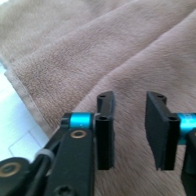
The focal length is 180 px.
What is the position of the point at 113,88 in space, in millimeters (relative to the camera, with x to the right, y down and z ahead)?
(14, -8, 155)

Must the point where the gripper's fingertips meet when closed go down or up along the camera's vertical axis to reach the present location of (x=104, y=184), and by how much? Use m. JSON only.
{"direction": "down", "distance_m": 0.043}

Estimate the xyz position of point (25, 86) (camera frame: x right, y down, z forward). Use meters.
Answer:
(-0.064, -0.011, 0.165)

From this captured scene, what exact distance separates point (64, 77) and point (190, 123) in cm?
12.5

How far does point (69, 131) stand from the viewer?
7.3 cm

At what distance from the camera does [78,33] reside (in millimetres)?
201

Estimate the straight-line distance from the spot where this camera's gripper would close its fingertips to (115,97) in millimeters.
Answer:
39

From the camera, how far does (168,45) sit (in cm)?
17.6

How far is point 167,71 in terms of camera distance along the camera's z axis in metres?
0.16

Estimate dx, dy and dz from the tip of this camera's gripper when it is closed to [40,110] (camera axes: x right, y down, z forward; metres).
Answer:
(-0.065, 0.003, 0.033)

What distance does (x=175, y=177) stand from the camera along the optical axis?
10.2 cm

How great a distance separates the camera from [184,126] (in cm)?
7.4

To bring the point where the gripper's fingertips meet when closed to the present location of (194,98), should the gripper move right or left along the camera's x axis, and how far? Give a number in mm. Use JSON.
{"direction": "right", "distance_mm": 68}

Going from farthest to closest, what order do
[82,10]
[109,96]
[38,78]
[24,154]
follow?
[82,10]
[38,78]
[24,154]
[109,96]

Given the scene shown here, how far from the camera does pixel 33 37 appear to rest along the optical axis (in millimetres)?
220

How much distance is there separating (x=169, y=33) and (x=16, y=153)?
0.19 m

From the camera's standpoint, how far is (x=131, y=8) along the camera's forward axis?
0.22 metres

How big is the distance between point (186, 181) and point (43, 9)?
0.860 ft

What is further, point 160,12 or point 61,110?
point 160,12

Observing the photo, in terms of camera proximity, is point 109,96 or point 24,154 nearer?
point 109,96

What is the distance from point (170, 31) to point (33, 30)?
0.541ft

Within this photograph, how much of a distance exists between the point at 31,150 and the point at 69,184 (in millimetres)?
108

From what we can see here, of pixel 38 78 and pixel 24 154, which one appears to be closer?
pixel 24 154

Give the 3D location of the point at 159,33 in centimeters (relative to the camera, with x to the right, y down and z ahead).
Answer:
(7.2, -7.5, 20.0)

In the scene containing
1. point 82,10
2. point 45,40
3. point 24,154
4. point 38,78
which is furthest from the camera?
point 82,10

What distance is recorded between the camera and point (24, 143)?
15.0 cm

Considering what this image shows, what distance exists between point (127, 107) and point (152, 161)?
0.05 meters
